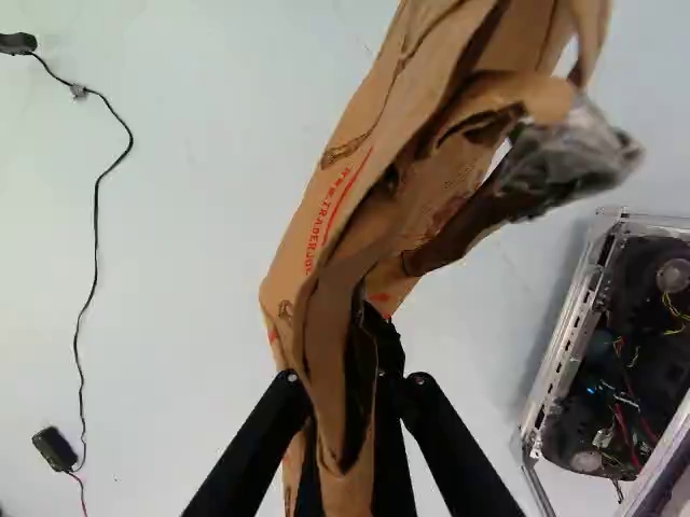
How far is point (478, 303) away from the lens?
1.865 feet

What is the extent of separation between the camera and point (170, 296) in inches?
27.78

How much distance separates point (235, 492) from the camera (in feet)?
0.263

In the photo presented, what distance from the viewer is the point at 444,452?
0.096 meters

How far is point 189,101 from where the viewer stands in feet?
1.888

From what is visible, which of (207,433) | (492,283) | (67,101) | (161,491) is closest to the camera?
(492,283)

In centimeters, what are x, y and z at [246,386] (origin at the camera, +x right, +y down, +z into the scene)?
(-30.5, 33.4, 73.0)

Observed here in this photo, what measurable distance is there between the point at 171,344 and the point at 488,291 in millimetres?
857

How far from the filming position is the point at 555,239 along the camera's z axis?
51.4cm

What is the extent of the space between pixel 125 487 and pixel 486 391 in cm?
136.3

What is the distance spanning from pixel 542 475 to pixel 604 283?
53.6 cm

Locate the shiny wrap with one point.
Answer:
(571,157)

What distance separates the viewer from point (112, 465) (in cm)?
93.6

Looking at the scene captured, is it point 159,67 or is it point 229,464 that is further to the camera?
point 159,67

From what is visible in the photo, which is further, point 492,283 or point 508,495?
point 492,283

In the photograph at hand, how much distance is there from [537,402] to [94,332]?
122.6cm

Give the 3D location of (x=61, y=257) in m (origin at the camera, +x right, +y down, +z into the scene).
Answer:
(-0.867, -0.031, 0.746)

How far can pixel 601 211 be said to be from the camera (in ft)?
1.427
